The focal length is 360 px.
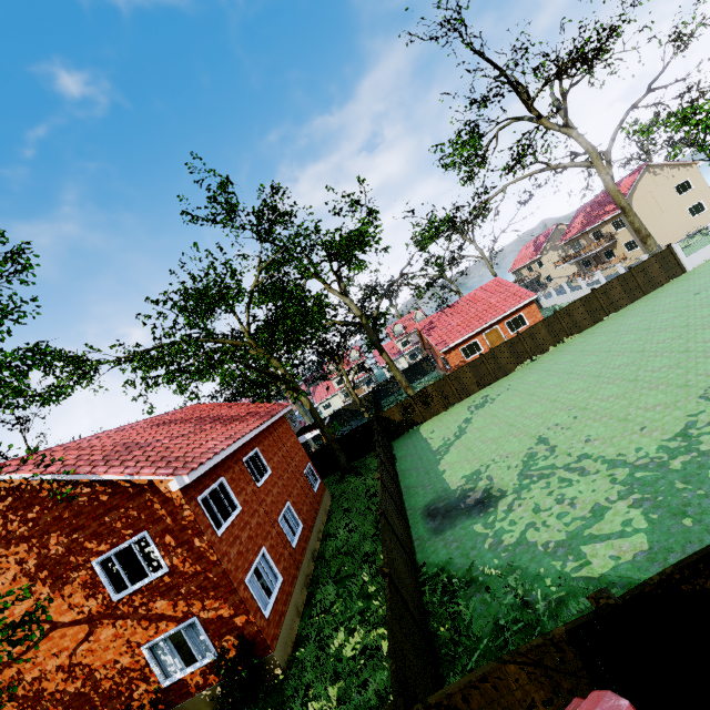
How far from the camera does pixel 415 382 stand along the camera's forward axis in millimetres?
50531

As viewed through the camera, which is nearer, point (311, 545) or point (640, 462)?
point (640, 462)

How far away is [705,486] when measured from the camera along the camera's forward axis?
29.0ft

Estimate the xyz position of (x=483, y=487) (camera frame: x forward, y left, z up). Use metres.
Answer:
(14.48, -5.23, -5.41)

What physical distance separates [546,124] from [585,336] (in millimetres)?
25671

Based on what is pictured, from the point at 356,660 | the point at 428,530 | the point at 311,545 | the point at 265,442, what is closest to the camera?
the point at 356,660

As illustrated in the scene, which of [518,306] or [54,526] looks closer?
[54,526]

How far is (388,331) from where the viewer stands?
73188mm

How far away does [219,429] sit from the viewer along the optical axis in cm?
1594

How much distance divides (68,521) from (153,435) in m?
4.43

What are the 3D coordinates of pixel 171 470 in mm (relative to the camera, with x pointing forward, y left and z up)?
(10562, 5463, -3449)

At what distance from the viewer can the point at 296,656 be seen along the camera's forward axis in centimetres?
1089

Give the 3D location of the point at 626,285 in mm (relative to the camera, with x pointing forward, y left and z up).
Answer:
(27531, -21036, 5377)

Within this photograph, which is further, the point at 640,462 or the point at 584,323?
the point at 584,323

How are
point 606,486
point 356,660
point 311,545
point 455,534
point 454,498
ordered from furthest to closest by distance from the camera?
point 311,545
point 454,498
point 455,534
point 606,486
point 356,660

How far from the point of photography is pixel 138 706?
1012 cm

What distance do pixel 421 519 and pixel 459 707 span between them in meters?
9.98

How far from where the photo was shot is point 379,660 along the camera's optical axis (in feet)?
30.5

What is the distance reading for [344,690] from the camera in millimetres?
8812

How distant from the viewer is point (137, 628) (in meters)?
10.9

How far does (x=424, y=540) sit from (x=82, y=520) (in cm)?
1134

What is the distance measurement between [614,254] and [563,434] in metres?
44.4

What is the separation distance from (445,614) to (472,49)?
42827mm
